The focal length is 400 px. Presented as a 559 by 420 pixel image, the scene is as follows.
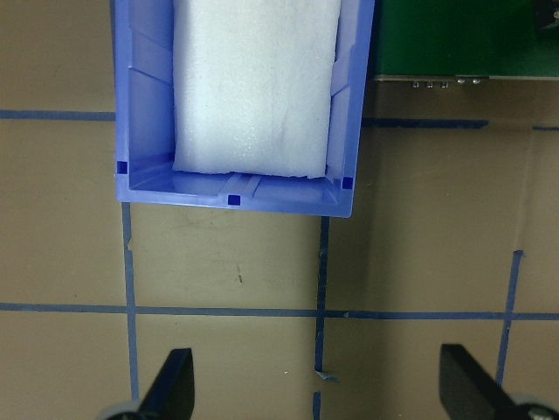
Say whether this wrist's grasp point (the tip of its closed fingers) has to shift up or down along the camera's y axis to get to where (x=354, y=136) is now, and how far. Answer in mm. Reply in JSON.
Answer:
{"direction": "up", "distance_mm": 119}

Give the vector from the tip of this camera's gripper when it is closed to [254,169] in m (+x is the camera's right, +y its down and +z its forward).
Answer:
(-0.043, -0.102, 0.283)

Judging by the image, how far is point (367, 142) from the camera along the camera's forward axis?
474 millimetres

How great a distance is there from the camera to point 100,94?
461 mm

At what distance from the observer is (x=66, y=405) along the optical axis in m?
0.543

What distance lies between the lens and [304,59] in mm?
420

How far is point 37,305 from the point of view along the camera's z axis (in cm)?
51.4

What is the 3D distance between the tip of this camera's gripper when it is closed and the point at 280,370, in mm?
404

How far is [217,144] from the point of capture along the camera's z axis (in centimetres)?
43.7

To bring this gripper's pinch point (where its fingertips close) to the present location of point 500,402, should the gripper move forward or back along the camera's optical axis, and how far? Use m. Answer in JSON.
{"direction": "back", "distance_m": 0.050}

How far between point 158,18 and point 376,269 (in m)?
0.368

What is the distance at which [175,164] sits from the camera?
1.451 ft

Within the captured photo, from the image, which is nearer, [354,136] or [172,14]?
[354,136]

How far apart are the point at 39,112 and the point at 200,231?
229 mm

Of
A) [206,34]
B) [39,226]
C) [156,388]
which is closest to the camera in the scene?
[156,388]

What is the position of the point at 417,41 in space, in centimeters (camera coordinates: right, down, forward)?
(12.8, -15.9, 38.3)

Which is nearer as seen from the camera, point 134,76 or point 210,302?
point 134,76

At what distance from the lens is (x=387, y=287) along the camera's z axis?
1.675ft

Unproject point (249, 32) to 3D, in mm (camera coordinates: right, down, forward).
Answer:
(-35, -181, 415)

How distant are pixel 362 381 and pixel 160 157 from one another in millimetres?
387

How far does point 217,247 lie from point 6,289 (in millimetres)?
275

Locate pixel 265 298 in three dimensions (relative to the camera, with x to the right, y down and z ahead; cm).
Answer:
(-2.2, 11.3, 51.3)

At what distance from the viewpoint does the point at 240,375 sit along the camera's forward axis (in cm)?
53.5

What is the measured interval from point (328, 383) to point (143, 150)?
0.382m

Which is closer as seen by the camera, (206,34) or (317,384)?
(206,34)

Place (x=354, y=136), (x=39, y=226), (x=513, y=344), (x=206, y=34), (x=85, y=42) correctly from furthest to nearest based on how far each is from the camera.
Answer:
(x=513, y=344)
(x=39, y=226)
(x=85, y=42)
(x=206, y=34)
(x=354, y=136)

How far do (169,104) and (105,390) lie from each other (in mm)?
389
